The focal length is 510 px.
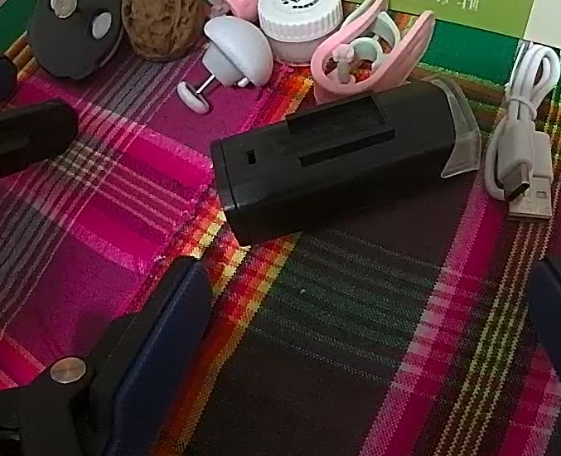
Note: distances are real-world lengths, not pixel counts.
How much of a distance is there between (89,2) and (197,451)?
0.150 m

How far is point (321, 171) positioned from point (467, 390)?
6.2cm

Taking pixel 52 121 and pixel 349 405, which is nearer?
pixel 349 405

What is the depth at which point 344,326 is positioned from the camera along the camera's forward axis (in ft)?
0.396

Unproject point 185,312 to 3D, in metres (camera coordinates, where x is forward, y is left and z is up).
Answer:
(0.104, 0.020, -0.018)

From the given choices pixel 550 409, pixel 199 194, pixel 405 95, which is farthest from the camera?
pixel 199 194

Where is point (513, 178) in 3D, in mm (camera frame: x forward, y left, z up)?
(117, -57, 11)

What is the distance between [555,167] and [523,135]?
18 millimetres

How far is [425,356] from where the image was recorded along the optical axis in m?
0.114

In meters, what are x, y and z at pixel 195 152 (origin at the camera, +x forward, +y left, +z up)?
(0.151, 0.026, 0.022)

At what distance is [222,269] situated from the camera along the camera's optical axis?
0.133 metres

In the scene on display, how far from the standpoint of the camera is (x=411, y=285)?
122mm

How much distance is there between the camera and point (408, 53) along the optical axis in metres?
0.140

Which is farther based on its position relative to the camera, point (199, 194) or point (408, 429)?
point (199, 194)

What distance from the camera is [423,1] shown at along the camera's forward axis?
155 mm

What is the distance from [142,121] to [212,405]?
0.092 meters

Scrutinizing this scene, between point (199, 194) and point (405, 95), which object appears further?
point (199, 194)

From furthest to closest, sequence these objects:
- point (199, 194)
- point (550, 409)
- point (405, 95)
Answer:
point (199, 194)
point (405, 95)
point (550, 409)

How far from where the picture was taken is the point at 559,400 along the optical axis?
4.03 inches

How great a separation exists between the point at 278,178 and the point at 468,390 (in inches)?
2.62

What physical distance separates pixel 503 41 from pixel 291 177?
0.094 metres

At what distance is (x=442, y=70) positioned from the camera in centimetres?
15.1

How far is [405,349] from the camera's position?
4.55 inches
